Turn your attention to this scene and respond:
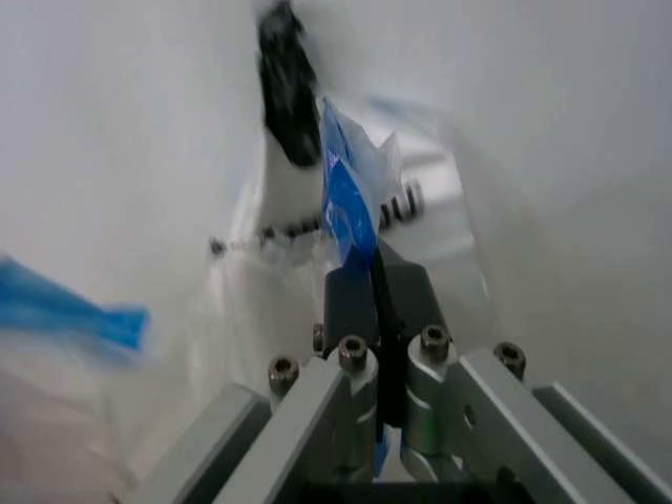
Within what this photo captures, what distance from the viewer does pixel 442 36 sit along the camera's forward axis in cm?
36.5

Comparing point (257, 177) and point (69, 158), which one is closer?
point (257, 177)

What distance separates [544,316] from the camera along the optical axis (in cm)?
43.1

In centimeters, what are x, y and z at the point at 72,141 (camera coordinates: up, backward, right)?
(12.4, -49.6, -37.9)

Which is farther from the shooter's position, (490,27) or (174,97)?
(174,97)

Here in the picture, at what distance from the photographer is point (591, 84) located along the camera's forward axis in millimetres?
351

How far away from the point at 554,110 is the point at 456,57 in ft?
0.376

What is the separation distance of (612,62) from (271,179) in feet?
1.227

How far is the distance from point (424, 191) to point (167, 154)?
0.348m

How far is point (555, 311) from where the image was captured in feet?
1.397

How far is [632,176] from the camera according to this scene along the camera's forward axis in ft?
1.206

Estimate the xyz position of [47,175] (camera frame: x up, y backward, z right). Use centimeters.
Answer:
(9.0, -52.2, -43.8)

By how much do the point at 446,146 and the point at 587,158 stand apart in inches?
6.21

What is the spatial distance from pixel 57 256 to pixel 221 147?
1.150 ft

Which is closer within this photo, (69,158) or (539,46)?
(539,46)

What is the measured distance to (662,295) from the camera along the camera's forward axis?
396 mm

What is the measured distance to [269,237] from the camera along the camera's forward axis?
16.47 inches

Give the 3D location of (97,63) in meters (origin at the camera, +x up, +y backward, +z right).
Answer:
(0.191, -0.454, -0.314)

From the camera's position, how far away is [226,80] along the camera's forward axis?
426 millimetres

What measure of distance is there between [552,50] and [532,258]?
0.574ft

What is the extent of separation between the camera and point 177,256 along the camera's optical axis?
51.8 cm
